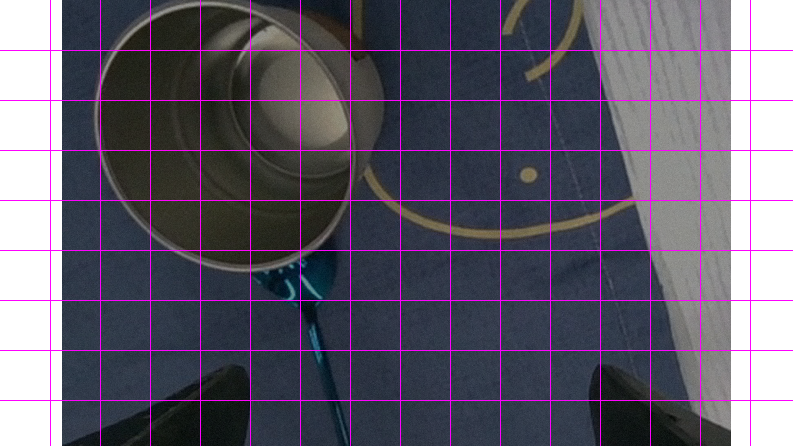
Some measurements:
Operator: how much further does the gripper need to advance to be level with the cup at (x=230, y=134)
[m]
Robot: 0.127 m
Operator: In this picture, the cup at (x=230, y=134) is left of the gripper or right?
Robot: left
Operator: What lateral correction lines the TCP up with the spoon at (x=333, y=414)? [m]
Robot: left: 0.045 m
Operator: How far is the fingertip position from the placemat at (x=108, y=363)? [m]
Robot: 0.228 m
